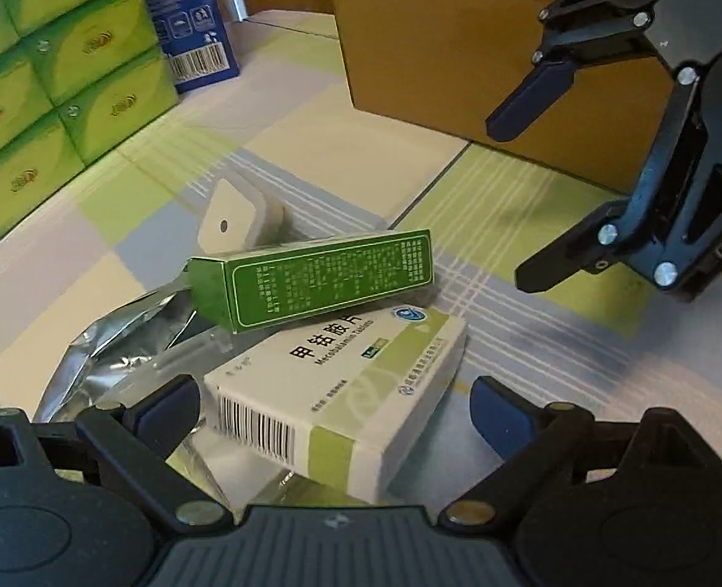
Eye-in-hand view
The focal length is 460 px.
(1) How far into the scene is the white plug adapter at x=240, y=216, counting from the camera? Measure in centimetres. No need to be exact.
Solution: Depth: 26 centimetres.
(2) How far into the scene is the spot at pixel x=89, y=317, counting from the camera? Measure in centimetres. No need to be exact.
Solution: Depth: 29 centimetres.
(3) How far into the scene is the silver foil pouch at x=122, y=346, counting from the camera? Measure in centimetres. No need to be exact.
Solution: Depth: 22 centimetres.
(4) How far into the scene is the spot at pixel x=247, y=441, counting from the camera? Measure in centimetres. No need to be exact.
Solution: Depth: 16 centimetres.
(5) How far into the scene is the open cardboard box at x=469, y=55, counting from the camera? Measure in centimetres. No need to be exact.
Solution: Depth: 29 centimetres.
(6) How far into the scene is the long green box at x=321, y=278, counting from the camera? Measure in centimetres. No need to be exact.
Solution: Depth: 20 centimetres.
